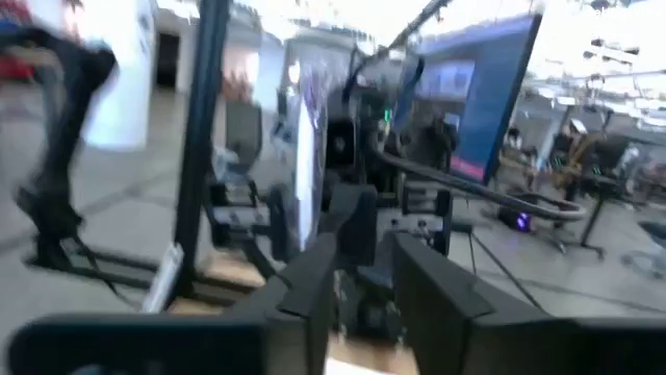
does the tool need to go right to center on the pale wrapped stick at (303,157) No
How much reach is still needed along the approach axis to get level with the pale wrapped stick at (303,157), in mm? Approximately 69 mm
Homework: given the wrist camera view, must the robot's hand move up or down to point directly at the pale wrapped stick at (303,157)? Up
